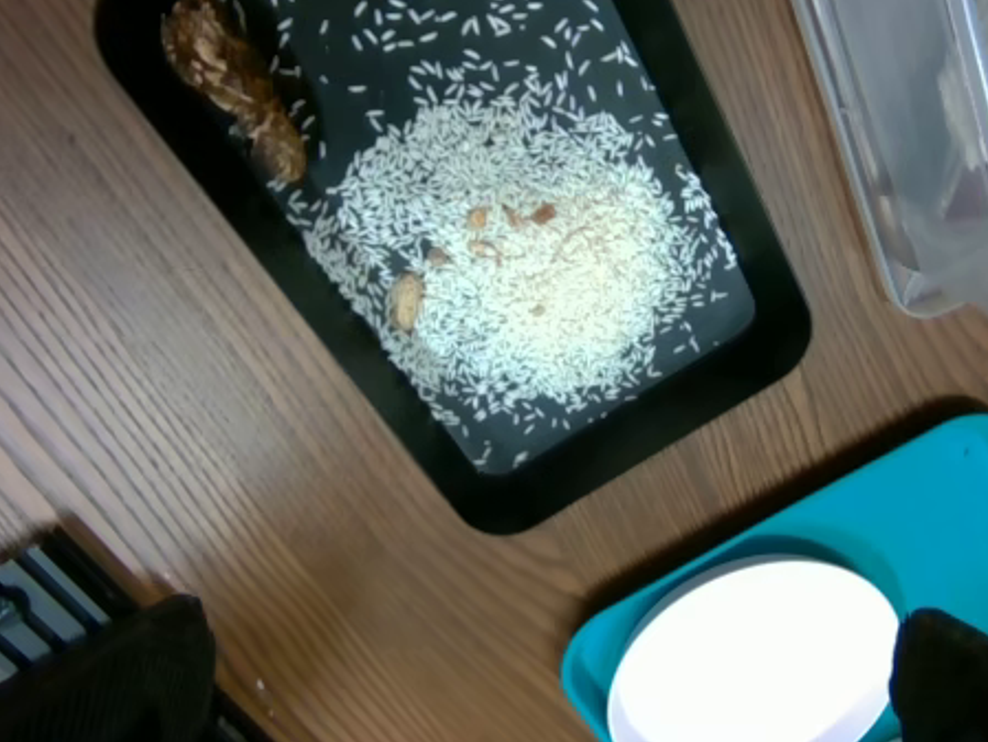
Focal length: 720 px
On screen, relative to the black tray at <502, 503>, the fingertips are lower.
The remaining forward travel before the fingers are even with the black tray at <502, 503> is 9 in.
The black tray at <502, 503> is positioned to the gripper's left.
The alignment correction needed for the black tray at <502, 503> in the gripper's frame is 1 in to the left and 6 in down.
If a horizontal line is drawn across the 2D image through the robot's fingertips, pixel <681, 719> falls below it.
